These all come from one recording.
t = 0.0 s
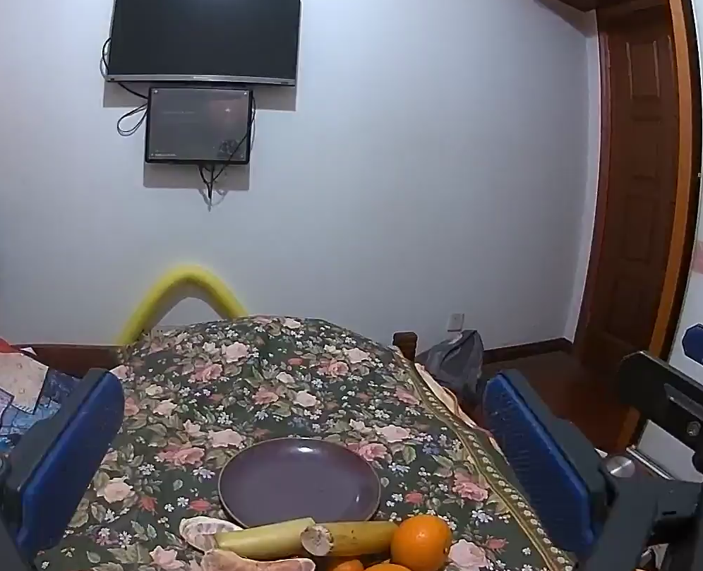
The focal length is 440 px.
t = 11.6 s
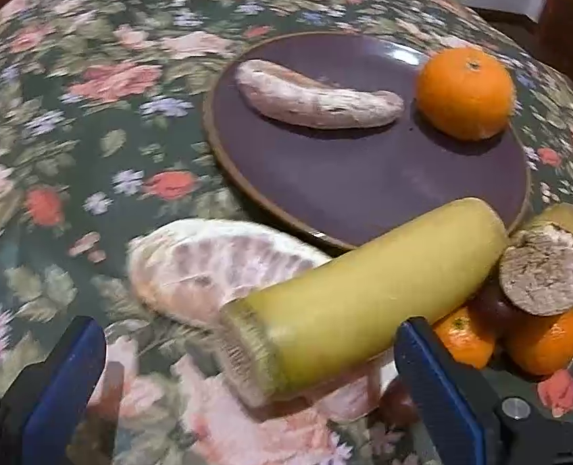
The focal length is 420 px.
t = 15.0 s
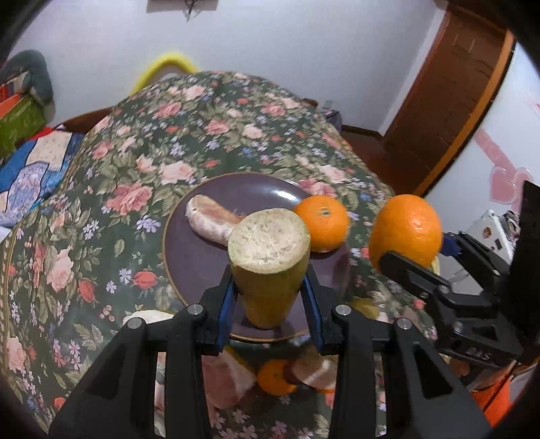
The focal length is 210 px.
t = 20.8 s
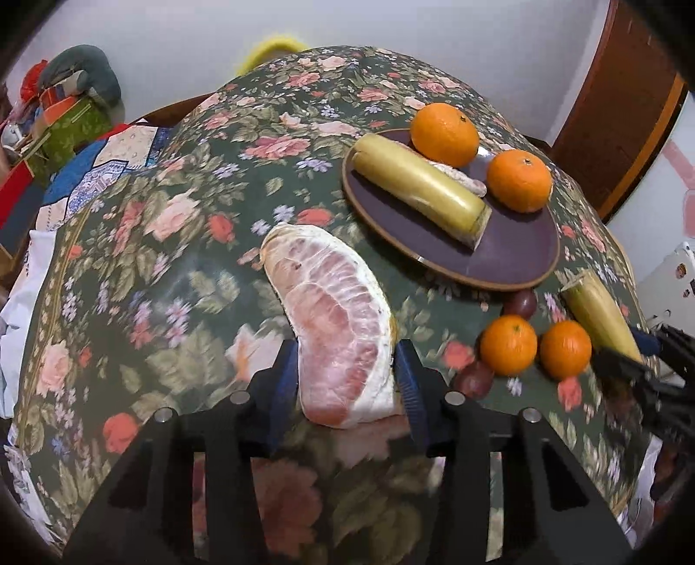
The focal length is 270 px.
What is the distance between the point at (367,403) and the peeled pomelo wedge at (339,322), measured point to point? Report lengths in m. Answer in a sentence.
In the real scene, the point at (367,403) and the peeled pomelo wedge at (339,322) are separated by 0.04 m, point to point.
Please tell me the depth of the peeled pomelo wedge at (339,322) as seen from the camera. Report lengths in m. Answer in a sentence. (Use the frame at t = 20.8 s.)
The camera's distance to the peeled pomelo wedge at (339,322) comes out to 0.12 m.
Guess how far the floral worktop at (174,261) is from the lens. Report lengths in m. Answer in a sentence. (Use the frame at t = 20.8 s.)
Relative to the camera, the floral worktop at (174,261) sits at a depth of 0.13 m.
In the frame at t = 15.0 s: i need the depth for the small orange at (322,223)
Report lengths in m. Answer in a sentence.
The camera's distance to the small orange at (322,223) comes out to 0.20 m.
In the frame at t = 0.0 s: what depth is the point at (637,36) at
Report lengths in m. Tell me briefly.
The depth of the point at (637,36) is 1.65 m.
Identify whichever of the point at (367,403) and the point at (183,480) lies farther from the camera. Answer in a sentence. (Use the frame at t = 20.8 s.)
As for the point at (367,403) and the point at (183,480), the farther away is the point at (367,403).
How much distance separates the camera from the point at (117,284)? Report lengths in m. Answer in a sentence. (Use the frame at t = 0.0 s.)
The point at (117,284) appears at a camera distance of 1.54 m.
